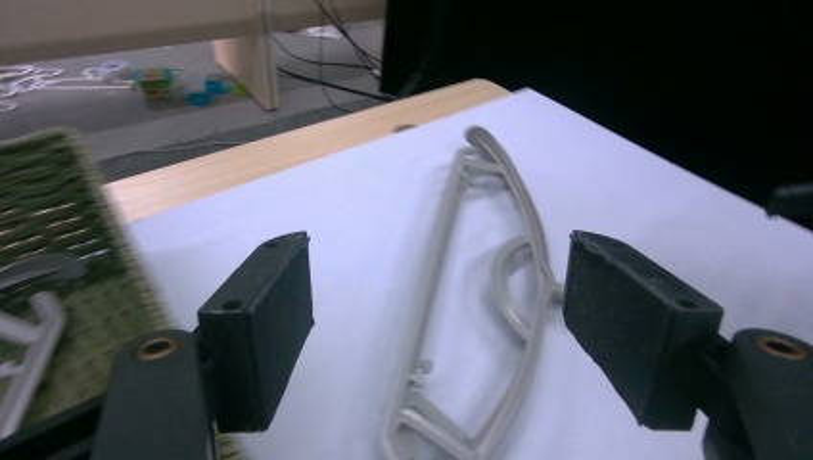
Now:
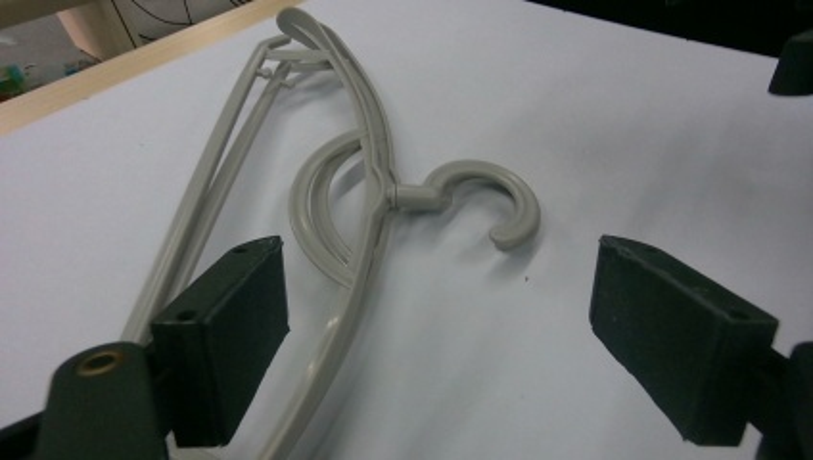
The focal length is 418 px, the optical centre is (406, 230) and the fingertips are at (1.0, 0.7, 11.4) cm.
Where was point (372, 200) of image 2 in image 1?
[542, 290]
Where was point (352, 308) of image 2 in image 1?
[532, 355]
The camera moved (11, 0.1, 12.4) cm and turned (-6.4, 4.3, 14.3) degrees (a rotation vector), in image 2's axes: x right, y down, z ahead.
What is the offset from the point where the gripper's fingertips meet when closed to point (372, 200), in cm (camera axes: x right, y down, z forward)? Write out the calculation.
Match in image 1: (542, 290)
Lens distortion: small
With the camera's turn undone = (542, 290) rotated by (6.4, -4.3, -14.3) degrees = (512, 212)
Disparity in x = 512 - 372 = 140 px
Pixels from centre = 512 - 406 = 106 px
Depth = (focal length · move right - pixels from centre · move ahead) / disparity = (418 · 11 - 106 · 12.4) / 140 = (4598 - 1314.4) / 140 = 3283.6 / 140 = 23.5 cm
Right of the camera = (x - centre x) · depth / focal length = (372 - 406) · 23.5 / 418 = -1.9 cm
Down from the camera = (y - centre y) · depth / focal length = (200 - 230) · 23.5 / 418 = -1.7 cm
Offset = (right, down, depth) - fingertips = (-1.9, -1.7, 23.5) - (1.0, 0.7, 11.4) = (-2.9, -2.4, 12.1) cm
If I closed now, would that point be between the fingertips? no
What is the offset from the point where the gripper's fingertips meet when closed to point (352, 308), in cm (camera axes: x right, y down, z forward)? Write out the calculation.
Match in image 1: (532, 355)
Lens distortion: small
With the camera's turn undone = (532, 355) rotated by (6.4, -4.3, -14.3) degrees = (516, 275)
Disparity in x = 516 - 352 = 164 px
Pixels from centre = 516 - 406 = 110 px
Depth = (focal length · move right - pixels from centre · move ahead) / disparity = (418 · 11 - 110 · 12.4) / 164 = (4598 - 1364) / 164 = 3234 / 164 = 19.7 cm
Right of the camera = (x - centre x) · depth / focal length = (352 - 406) · 19.7 / 418 = -2.5 cm
Down from the camera = (y - centre y) · depth / focal length = (308 - 230) · 19.7 / 418 = 3.7 cm
Offset = (right, down, depth) - fingertips = (-2.5, 3.7, 19.7) - (1.0, 0.7, 11.4) = (-3.5, 3.0, 8.3) cm
If I closed now, would that point be between the fingertips? no
